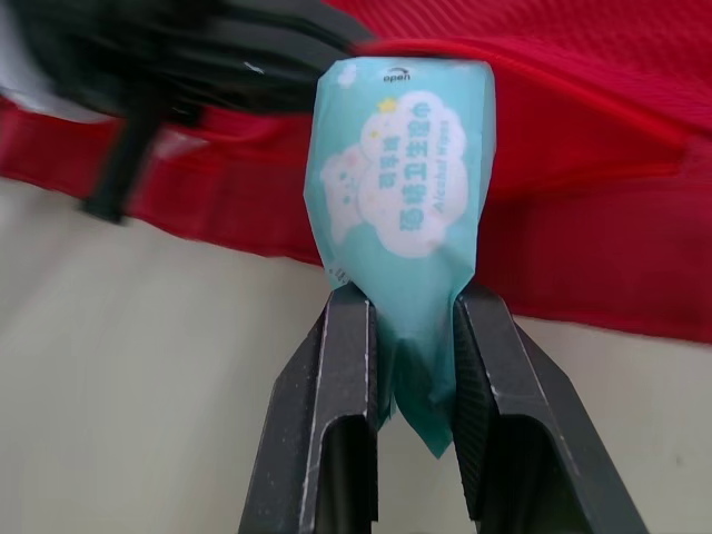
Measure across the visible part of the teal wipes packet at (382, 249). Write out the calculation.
Real size: about 3.4 cm
Opposite edges: (316, 241), (476, 261)
Size in pixels = sqrt((476 - 316)^2 + (261 - 241)^2) = 161 px
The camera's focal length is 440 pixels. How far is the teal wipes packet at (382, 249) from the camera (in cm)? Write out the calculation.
Depth = focal length * real size / size in pixels = 440 * 3.4 / 161 = 9.3 cm
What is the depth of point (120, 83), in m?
0.135
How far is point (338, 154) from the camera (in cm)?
9.1
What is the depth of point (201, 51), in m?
0.119
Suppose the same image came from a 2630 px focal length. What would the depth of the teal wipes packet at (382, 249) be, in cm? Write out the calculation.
Depth = focal length * real size / size in pixels = 2630 * 3.4 / 161 = 55.5 cm
